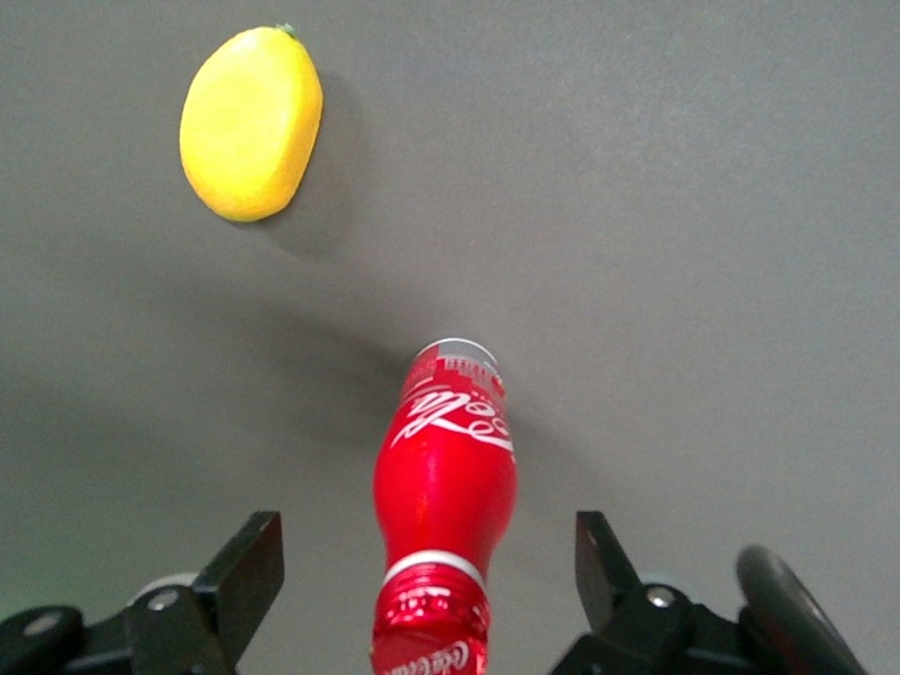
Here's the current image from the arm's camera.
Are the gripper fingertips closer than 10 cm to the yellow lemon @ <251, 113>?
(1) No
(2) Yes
1
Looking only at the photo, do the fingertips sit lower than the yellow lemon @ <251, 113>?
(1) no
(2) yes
2
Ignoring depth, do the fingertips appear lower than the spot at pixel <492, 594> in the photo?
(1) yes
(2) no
2
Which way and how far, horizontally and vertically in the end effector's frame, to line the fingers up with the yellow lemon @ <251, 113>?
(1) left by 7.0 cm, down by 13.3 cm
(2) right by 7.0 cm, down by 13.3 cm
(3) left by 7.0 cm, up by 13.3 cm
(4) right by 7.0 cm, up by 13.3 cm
3
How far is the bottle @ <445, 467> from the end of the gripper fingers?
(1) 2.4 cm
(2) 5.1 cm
1
